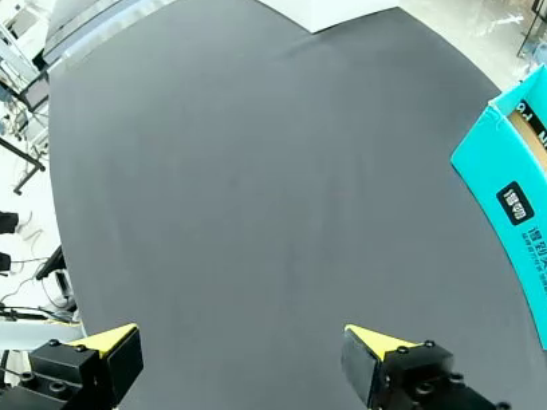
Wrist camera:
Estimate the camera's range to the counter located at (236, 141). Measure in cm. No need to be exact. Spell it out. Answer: Forty-six centimetres.
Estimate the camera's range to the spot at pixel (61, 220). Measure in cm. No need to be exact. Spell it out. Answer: Forty-six centimetres.
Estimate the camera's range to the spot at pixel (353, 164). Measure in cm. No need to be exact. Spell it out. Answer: Forty-two centimetres.
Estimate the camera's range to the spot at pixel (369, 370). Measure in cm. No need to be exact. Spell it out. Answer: Eight centimetres.
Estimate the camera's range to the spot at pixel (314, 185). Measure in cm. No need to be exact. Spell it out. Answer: Forty-two centimetres.
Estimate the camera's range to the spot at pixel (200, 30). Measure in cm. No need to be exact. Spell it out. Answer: Sixty centimetres.
